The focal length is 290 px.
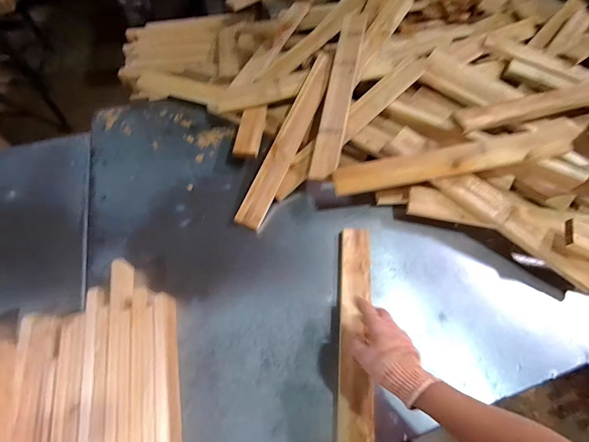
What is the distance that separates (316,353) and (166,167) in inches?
23.57

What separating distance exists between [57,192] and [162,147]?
10.85 inches

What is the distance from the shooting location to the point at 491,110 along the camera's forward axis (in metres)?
0.753

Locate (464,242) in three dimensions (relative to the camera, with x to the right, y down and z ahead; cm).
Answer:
(40.2, 5.2, 68.2)

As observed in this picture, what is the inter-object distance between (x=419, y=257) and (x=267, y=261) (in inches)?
13.64

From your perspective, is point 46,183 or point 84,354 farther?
point 46,183

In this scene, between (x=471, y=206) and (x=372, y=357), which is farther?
(x=471, y=206)

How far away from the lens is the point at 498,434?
0.320 m

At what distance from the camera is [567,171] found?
636 millimetres

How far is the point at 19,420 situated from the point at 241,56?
3.499 feet

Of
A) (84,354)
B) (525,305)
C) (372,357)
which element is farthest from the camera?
(525,305)

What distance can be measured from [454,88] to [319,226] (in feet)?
1.829

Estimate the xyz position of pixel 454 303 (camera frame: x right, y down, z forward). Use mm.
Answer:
(343, 177, 620)

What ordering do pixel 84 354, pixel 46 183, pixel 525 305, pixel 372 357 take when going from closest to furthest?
pixel 372 357
pixel 84 354
pixel 525 305
pixel 46 183

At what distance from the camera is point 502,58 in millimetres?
909

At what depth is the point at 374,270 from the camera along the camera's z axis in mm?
646

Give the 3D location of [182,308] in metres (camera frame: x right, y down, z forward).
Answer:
(-0.229, 0.180, 0.589)

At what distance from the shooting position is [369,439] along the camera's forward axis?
0.476m

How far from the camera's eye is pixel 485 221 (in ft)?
2.082

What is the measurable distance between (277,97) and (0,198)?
28.85 inches

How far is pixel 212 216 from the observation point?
699mm

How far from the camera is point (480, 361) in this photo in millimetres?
563

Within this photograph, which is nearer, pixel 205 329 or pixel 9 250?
pixel 205 329
